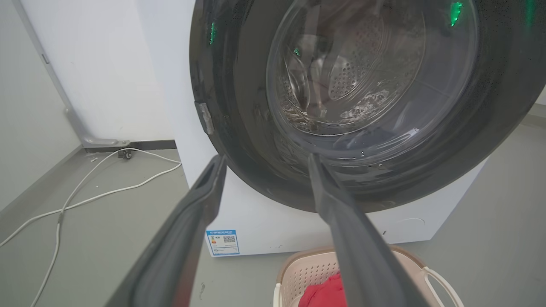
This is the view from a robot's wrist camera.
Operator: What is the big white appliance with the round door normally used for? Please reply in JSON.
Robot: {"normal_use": "washing clothes"}
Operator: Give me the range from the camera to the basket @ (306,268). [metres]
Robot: 0.450 meters
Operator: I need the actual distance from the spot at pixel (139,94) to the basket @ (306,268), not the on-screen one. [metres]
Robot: 0.953 meters
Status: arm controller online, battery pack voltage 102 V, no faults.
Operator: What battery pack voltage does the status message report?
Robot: The battery pack voltage is reported as 102 V.
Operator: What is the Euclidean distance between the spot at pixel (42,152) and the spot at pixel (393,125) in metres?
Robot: 1.278 meters
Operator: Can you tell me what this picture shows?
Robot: A gripper's two dark fingers reach toward the round door of a white front-loading washing machine, with a basket holding something red on the floor below and a white cable lying to the left.
